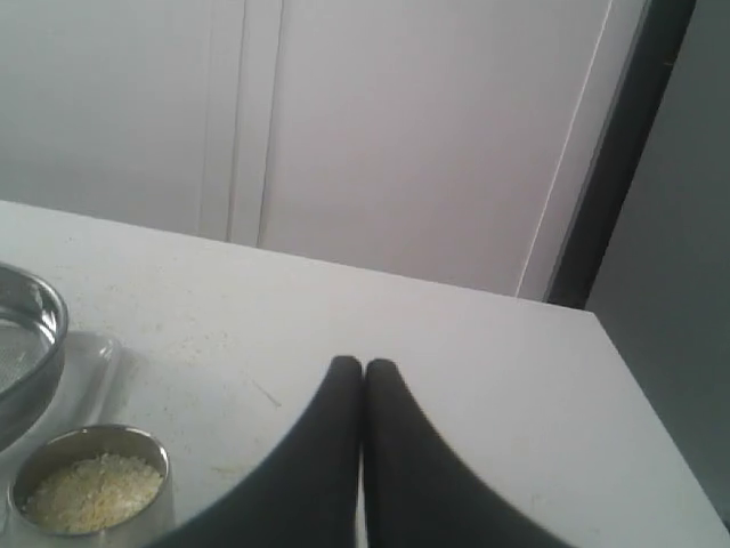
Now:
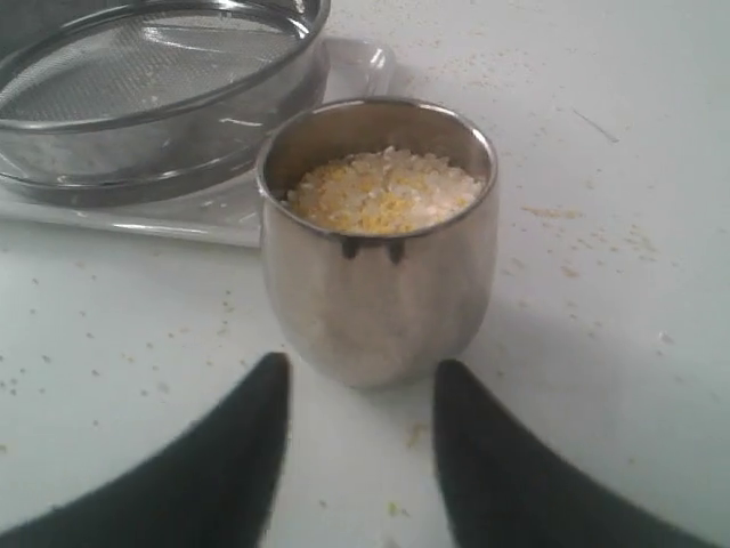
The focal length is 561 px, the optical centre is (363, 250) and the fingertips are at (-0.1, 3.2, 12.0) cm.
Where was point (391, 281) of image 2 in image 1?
out of view
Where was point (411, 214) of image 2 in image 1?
[115, 508]
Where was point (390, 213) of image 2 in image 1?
[101, 508]
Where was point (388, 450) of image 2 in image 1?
out of view
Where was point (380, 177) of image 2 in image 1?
[96, 480]
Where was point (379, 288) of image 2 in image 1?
out of view
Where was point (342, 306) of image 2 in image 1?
out of view
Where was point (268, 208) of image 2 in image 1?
[12, 516]
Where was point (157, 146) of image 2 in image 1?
out of view
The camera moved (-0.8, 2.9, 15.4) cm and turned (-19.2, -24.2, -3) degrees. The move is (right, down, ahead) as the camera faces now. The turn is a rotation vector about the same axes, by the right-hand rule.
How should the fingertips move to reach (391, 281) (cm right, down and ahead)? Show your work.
In image 1: out of view, so can't triangulate
Estimated depth: about 14.5 cm
Right of the camera = (x - centre x) * depth / focal length = (391 - 363) * 14.5 / 561 = 0.7 cm
Down from the camera = (y - centre y) * depth / focal length = (281 - 250) * 14.5 / 561 = 0.8 cm
From the fingertips = (right, down, depth) - fingertips = (0.7, 0.8, 14.5) - (-0.1, 3.2, 12.0) = (0.8, -2.4, 2.5) cm
Would closing now pinch that exact spot? no
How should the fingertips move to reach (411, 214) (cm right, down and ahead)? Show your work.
In image 1: (115, 508)
Lens distortion: small
Without the rotation = (115, 508) rotated by (19.2, 24.2, 3) degrees = (371, 285)
Disparity in y = 285 - 214 = 71 px
Pixels from centre = 285 - 250 = 35 px
Depth = (focal length * move down - pixels from centre * move ahead) / disparity = (561 * 2.9 - 35 * 15.4) / 71 = (1626.9 - 539) / 71 = 1087.9 / 71 = 15.3 cm
Right of the camera = (x - centre x) * depth / focal length = (411 - 363) * 15.3 / 561 = 1.3 cm
Down from the camera = (y - centre y) * depth / focal length = (214 - 250) * 15.3 / 561 = -1.0 cm
From the fingertips = (right, down, depth) - fingertips = (1.3, -1.0, 15.3) - (-0.1, 3.2, 12.0) = (1.4, -4.2, 3.3) cm
Would closing now pinch that exact spot? no
